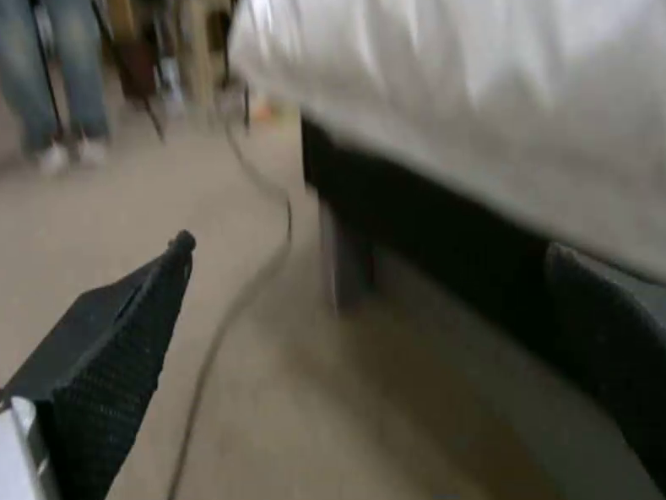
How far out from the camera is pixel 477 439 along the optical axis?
535 mm

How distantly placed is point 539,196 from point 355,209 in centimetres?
33.9

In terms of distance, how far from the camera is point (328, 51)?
487mm

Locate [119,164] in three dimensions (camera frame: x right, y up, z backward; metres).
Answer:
(-0.778, 0.234, -1.508)

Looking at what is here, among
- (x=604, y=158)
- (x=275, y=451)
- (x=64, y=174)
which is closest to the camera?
(x=604, y=158)

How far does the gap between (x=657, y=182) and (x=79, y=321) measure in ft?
1.053

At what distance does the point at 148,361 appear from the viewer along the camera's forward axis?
0.094 meters

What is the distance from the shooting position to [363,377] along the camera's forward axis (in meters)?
0.628

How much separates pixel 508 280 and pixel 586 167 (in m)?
0.155

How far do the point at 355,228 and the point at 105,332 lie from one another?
58.3 centimetres

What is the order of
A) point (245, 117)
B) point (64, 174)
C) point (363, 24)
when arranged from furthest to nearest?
point (245, 117) → point (64, 174) → point (363, 24)

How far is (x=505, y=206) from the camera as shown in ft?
1.227

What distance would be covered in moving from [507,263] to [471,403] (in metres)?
0.214

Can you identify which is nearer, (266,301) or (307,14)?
(307,14)

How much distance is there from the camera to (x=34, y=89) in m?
1.397

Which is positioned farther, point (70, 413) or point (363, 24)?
point (363, 24)

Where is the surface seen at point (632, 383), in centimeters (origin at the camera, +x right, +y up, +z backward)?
(6.5, -2.2, -8.7)

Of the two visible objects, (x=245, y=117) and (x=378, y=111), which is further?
(x=245, y=117)

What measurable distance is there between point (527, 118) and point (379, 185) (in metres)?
0.280

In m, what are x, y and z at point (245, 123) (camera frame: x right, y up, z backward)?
(-0.384, 0.412, -1.812)

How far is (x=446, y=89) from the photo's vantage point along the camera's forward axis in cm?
37.7

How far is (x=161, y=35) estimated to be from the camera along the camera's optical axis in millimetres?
2357

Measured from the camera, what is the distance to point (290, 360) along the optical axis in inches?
26.35
